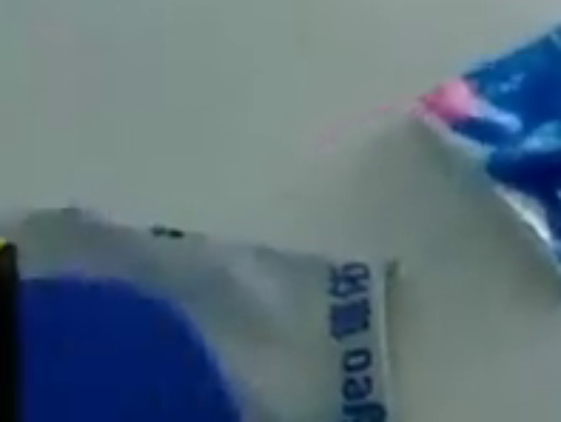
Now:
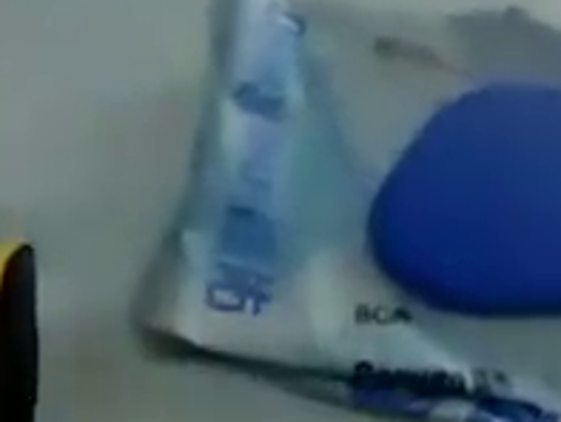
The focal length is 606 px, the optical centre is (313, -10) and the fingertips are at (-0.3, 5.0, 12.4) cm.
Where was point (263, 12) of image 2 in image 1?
out of view
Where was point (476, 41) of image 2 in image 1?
[46, 237]
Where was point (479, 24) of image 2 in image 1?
[46, 221]
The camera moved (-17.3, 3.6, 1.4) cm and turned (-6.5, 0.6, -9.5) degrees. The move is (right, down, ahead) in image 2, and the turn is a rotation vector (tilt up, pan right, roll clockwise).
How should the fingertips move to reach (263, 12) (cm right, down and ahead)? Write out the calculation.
Match in image 1: out of view, so can't triangulate
Depth by eye ≈ 17.3 cm
Right of the camera = (x - centre x) * depth / focal length = (263 - 313) * 17.3 / 606 = -1.4 cm
Down from the camera = (y - centre y) * depth / focal length = (12 - (-10)) * 17.3 / 606 = 0.6 cm
From the fingertips = (right, down, depth) - fingertips = (-1.4, 0.6, 17.3) - (-0.3, 5.0, 12.4) = (-1.1, -4.4, 4.9) cm
Between the fingers? no
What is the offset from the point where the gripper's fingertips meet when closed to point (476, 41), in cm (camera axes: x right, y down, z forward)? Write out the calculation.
Match in image 1: (46, 237)
Lens distortion: too large to triangulate
Depth by eye ≈ 19.4 cm
Right of the camera ≈ 5.4 cm
Down from the camera ≈ 1.7 cm
From the fingertips = (right, down, depth) - fingertips = (5.4, 1.7, 19.4) - (-0.3, 5.0, 12.4) = (5.7, -3.3, 7.0) cm
Between the fingers? no
